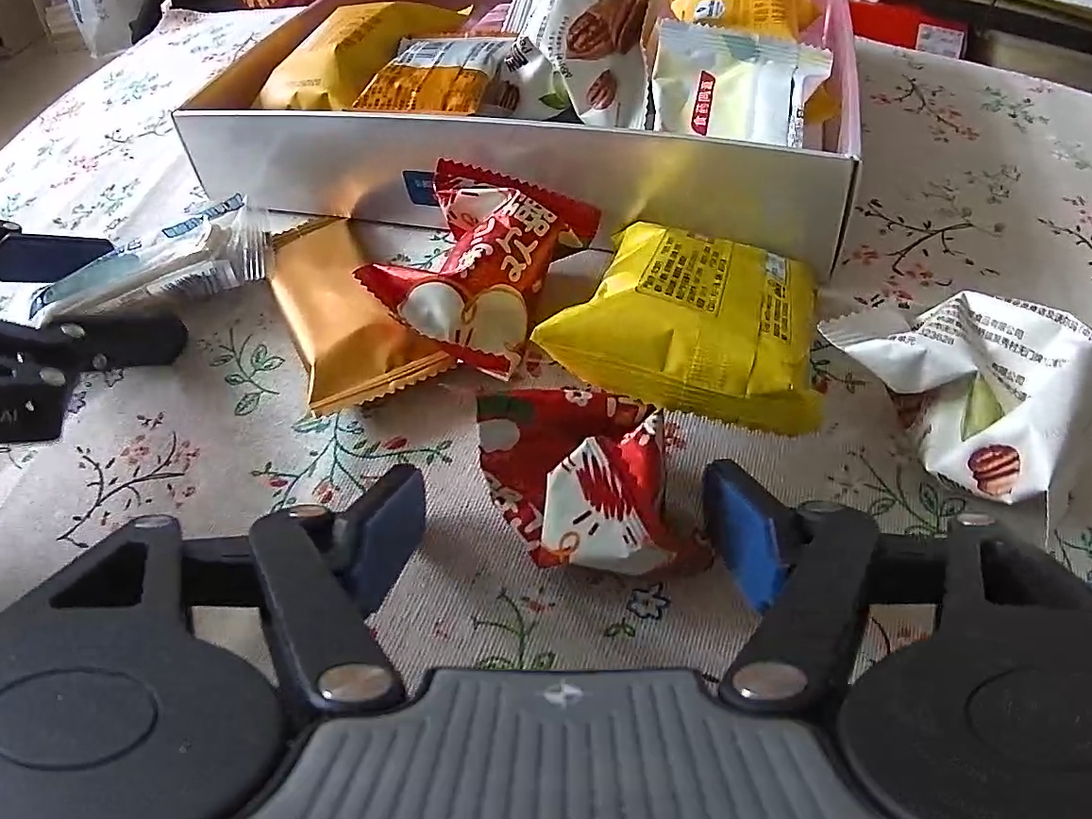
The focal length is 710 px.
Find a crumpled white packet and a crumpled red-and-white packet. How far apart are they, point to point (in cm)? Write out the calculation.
Crumpled white packet: pixel (1000, 389), depth ≈ 13.0 cm
Crumpled red-and-white packet: pixel (586, 483), depth ≈ 12.4 cm
Difference in the image plane ≈ 9.2 cm
Depth difference = 13.0 − 12.4 = 0.6 cm
Total distance = √(difference in the image plane² + depth difference²) = √(9.2² + 0.6²) = 9.2 cm
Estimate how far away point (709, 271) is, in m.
0.167
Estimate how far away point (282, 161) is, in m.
0.242
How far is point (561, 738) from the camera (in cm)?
5.0
